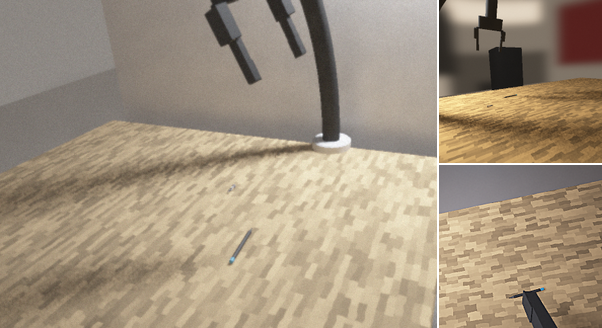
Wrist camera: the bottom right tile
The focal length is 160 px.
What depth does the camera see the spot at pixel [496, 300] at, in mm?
425 mm
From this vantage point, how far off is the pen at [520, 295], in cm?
43.1 cm
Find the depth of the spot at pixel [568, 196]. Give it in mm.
517 mm
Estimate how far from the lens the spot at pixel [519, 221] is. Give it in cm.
47.8 cm
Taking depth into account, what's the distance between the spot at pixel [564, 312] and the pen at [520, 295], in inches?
4.5 in
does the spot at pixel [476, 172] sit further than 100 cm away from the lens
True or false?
True
